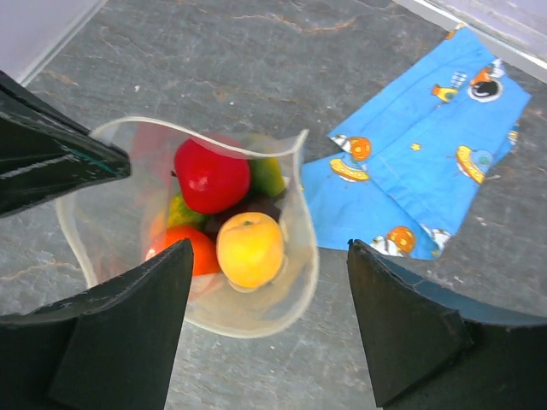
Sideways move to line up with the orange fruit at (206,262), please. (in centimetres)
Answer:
5.9 centimeters left
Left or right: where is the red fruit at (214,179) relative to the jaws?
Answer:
left
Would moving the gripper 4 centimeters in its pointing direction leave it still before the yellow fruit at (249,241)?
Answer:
yes
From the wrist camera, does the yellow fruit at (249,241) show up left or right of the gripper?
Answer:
left
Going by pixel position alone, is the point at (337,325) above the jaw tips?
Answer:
no
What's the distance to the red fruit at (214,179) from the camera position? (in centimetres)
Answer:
31.3 centimeters
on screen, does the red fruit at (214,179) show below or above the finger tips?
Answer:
above
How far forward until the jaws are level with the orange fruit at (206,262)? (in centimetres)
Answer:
7.2 centimeters
